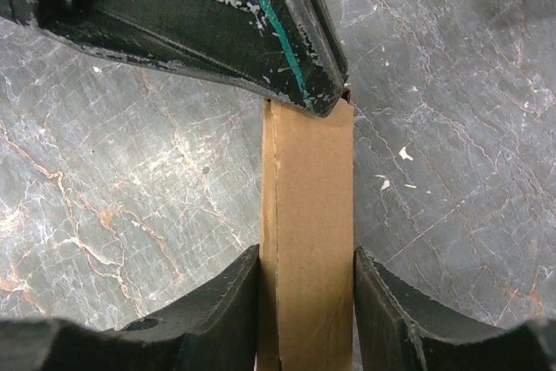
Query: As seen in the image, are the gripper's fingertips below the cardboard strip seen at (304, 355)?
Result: no
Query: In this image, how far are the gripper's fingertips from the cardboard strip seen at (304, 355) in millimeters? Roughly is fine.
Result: 41
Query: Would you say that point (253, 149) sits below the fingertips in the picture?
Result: no
